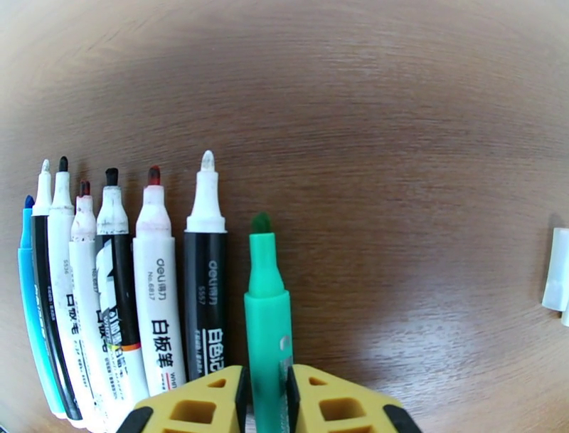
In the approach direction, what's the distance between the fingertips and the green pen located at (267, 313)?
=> 0.7 centimetres
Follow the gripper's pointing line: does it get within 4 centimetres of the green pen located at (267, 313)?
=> Yes
